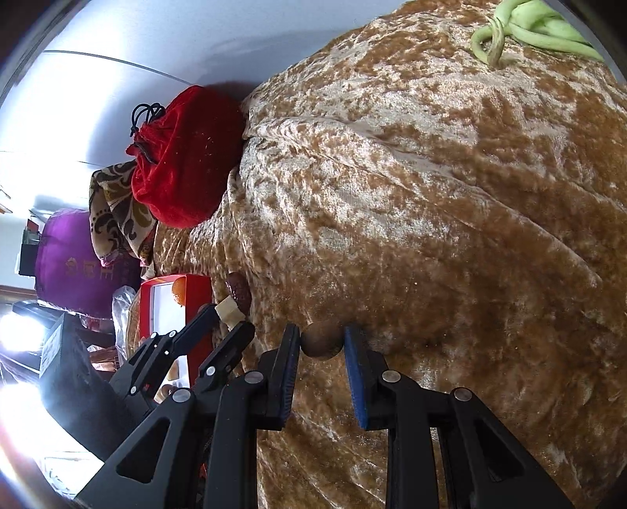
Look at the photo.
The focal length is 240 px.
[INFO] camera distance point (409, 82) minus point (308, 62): -63 millimetres
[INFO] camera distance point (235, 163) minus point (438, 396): 144 millimetres
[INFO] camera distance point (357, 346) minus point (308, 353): -20 millimetres
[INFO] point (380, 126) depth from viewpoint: 115 millimetres
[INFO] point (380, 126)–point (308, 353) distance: 130 millimetres
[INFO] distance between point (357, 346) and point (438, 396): 41 millimetres
